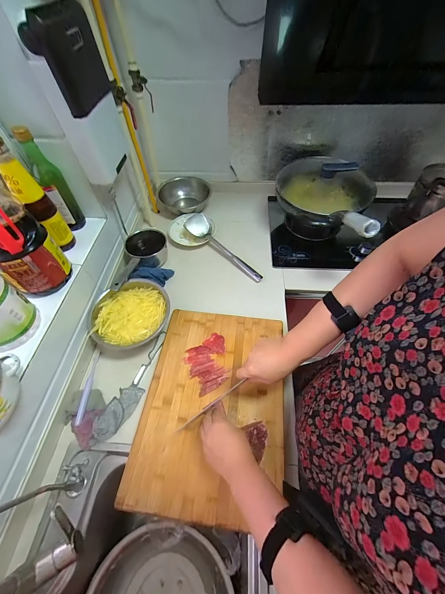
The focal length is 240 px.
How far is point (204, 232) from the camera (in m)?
0.84
